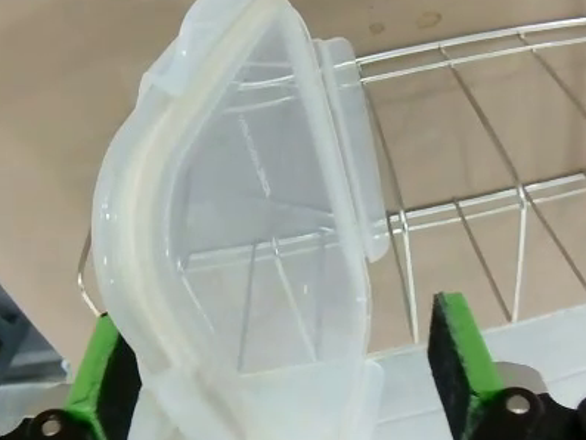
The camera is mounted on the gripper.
(1) ok so the spot at [374, 34] and the spot at [502, 220], which one is further away from the camera in this shot
Solution: The spot at [502, 220], by depth.
(2) I need to know: is the spot at [540, 154] over 36 cm from the camera? Answer yes or no.
Solution: no
(3) The spot at [452, 31] and the spot at [540, 154]: distance?
Solution: My estimate is 9 cm.
(4) The spot at [452, 31]: how much farther than the spot at [185, 118]?
Solution: Approximately 11 cm.
(5) Does the spot at [90, 43] fall at a range of less than 10 cm from the camera? Answer yes or no.
Solution: no
